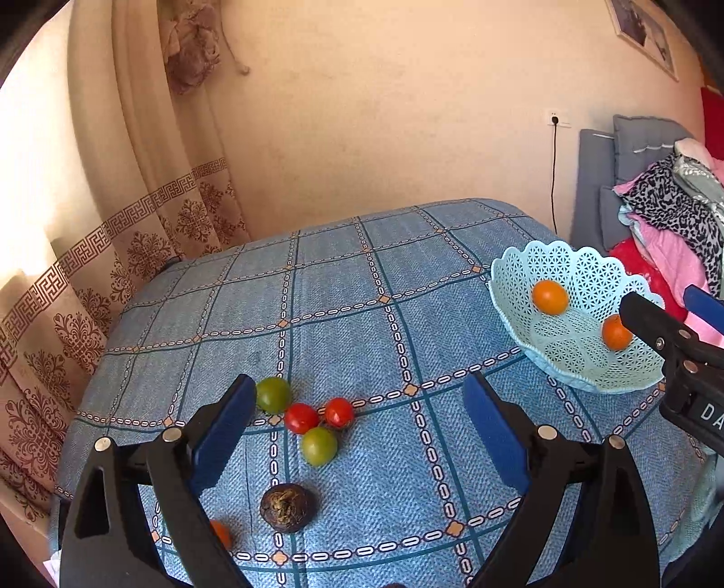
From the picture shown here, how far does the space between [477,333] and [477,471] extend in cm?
14.1

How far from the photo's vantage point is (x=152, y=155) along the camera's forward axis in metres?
0.524

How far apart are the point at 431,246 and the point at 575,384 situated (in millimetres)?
297

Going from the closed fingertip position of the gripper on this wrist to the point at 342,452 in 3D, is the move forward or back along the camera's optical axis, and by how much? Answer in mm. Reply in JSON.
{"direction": "forward", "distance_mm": 67}

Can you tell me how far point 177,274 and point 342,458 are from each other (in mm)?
517

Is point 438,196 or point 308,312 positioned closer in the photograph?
point 308,312

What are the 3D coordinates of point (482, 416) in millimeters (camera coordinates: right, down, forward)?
(45, 43, 88)

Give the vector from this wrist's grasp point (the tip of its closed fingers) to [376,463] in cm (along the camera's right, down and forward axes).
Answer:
(1.3, 9.1, 5.5)

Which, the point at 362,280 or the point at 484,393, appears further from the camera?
the point at 362,280

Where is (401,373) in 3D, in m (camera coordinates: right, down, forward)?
(0.039, 0.069, 0.249)

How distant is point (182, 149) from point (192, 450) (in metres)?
0.839

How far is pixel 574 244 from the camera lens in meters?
1.223

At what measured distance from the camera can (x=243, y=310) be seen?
35.9cm

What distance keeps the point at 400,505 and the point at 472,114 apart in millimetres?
1263

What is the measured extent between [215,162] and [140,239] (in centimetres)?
54.6

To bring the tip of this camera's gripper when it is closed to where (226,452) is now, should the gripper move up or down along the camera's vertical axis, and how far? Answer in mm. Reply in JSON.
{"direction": "down", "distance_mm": 18}

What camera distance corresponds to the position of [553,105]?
0.832 m

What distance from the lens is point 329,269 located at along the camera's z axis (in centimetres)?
40.3

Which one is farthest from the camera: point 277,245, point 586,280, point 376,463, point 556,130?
point 556,130

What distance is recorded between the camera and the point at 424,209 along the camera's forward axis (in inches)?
20.75

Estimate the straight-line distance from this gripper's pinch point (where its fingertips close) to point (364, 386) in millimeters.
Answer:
123

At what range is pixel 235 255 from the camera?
517mm

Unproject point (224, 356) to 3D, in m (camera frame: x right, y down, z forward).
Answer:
(-0.158, 0.068, 0.295)

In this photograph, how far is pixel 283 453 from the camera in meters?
0.200

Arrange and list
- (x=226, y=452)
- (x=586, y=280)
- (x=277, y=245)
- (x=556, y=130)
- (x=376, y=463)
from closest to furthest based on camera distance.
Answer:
(x=226, y=452)
(x=376, y=463)
(x=586, y=280)
(x=277, y=245)
(x=556, y=130)

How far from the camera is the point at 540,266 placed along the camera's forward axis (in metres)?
0.278
